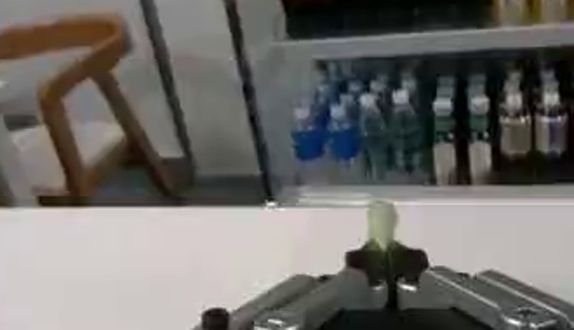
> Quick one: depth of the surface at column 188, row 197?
2176 mm
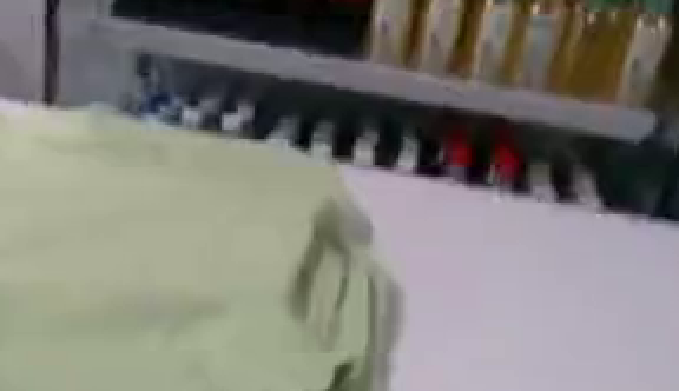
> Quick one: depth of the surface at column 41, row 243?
361 mm
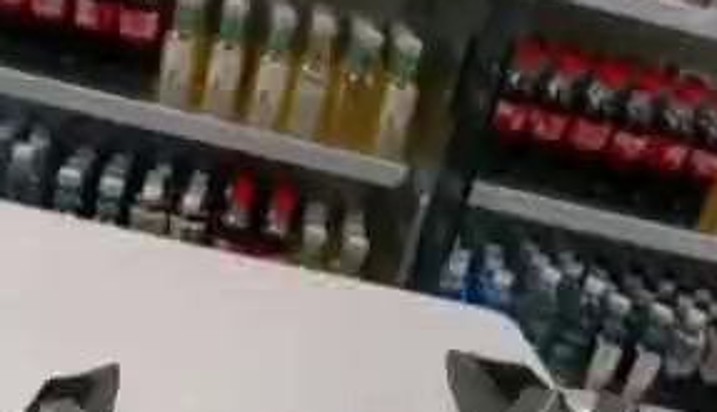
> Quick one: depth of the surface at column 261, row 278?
632 mm
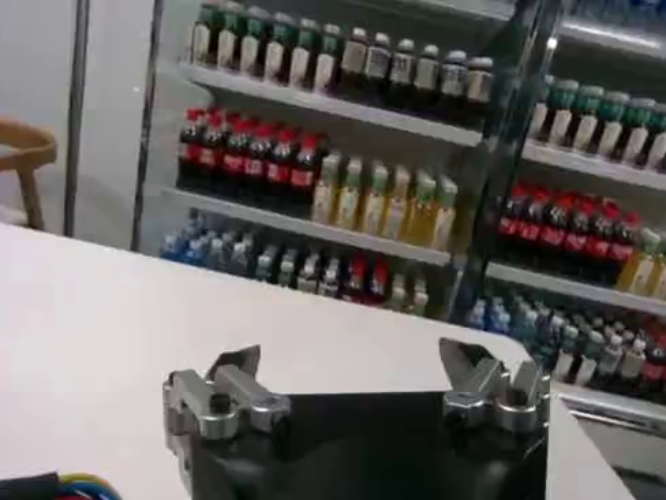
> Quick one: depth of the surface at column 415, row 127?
1276 mm
